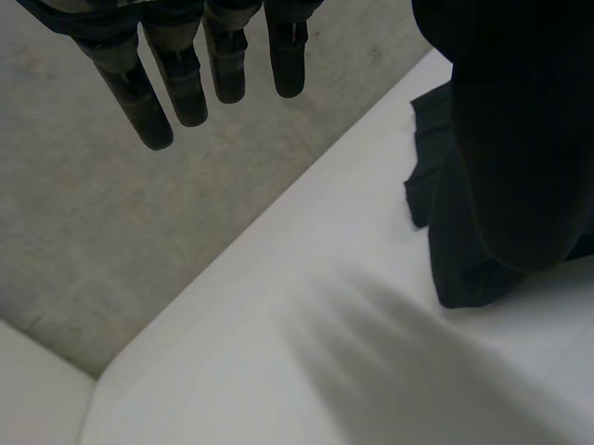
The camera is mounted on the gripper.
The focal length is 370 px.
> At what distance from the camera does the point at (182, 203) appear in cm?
~63.5 cm
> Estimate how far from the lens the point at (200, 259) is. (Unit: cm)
~66.4 cm
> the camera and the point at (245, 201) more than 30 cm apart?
yes
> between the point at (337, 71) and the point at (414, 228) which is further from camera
the point at (337, 71)
